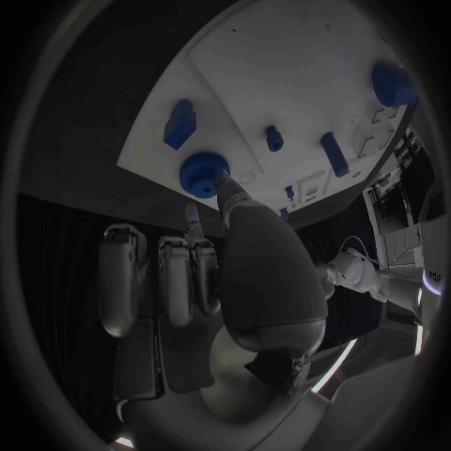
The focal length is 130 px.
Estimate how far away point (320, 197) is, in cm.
29.0
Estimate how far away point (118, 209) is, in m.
0.180
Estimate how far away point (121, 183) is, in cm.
13.5
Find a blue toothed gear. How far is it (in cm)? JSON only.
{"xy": [199, 171], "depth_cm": 12.8}
